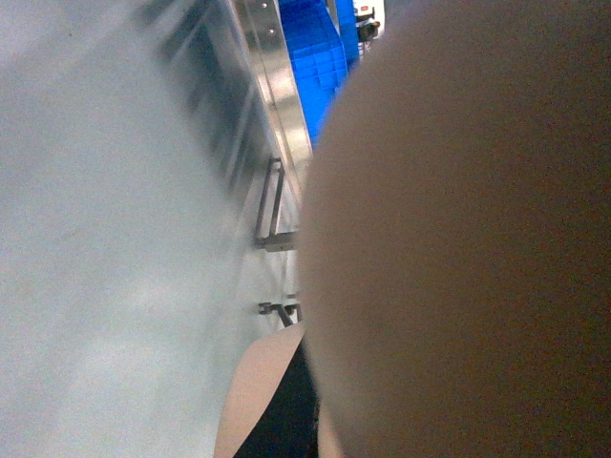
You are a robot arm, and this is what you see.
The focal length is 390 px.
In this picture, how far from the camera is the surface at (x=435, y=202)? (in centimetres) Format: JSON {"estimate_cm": 5.3}
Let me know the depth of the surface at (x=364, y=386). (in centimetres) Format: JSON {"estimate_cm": 6.1}
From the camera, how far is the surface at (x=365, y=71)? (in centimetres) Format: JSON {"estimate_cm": 6.8}
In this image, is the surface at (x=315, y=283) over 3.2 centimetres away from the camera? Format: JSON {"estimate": true}
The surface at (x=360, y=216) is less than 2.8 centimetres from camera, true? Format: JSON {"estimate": false}
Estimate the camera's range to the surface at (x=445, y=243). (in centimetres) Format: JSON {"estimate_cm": 5.2}
